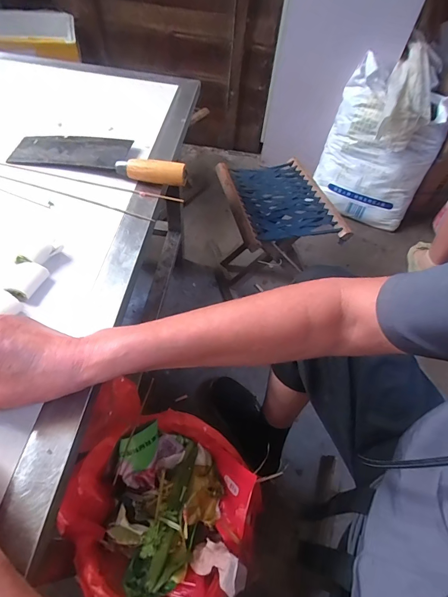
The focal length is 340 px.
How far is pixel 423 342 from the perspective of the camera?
265 millimetres

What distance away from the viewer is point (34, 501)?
0.27m

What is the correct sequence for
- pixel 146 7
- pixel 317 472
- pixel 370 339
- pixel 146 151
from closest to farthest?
pixel 370 339
pixel 146 151
pixel 317 472
pixel 146 7

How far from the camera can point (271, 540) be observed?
0.68 meters

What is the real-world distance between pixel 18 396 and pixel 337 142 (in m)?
1.25

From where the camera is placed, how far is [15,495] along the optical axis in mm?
269

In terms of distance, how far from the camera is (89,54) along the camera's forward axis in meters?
1.20

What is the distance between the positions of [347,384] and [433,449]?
20.4cm

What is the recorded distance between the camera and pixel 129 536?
483 millimetres

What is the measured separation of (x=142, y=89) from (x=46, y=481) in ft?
2.32

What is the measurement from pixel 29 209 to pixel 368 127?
42.76 inches

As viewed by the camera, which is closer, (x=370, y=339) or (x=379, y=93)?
(x=370, y=339)

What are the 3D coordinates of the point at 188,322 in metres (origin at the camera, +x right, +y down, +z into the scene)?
(-0.032, 0.022, 0.308)

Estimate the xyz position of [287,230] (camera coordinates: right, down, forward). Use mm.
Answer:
(151, -163, 819)

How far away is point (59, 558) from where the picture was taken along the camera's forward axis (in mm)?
451

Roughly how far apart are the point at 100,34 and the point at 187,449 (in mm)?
1283

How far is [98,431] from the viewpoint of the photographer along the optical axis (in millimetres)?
557

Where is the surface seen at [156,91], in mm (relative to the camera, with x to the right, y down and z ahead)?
(-135, -416, 687)

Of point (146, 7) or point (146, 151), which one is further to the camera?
point (146, 7)

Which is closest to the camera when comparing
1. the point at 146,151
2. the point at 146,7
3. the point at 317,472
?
the point at 146,151

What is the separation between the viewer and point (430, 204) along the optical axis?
4.327 ft

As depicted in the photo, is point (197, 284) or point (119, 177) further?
point (197, 284)

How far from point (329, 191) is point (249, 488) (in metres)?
1.06
